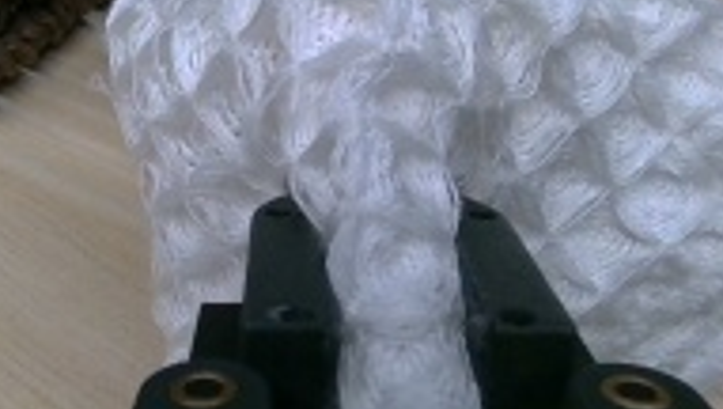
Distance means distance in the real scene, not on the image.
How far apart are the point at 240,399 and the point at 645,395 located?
34 millimetres

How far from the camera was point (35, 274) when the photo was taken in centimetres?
15.0

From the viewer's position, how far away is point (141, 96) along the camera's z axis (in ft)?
0.37

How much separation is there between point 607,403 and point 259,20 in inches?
2.31

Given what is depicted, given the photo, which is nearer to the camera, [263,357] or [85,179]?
[263,357]

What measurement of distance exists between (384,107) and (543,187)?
0.03 m

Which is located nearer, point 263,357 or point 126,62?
point 263,357

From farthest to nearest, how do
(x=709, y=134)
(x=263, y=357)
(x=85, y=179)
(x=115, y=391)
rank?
1. (x=85, y=179)
2. (x=115, y=391)
3. (x=709, y=134)
4. (x=263, y=357)

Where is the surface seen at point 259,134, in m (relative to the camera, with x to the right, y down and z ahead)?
(-0.013, -0.009, 0.100)

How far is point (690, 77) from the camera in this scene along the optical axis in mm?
108

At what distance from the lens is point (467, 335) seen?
0.08m

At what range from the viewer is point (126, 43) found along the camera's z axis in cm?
11.6

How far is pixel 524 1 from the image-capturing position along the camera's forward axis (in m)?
0.10

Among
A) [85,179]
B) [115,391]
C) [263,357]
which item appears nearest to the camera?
[263,357]

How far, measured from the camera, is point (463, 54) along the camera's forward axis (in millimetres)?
96

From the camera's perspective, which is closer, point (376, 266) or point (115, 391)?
point (376, 266)

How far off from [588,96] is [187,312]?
0.06 meters

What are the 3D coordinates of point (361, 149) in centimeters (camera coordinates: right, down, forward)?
(0.0, -0.6, 9.0)

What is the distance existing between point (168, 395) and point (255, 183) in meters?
0.04

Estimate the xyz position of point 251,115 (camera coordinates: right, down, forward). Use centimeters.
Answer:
(-1.4, -1.1, 10.0)

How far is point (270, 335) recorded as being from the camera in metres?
0.07

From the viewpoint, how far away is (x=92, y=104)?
172mm
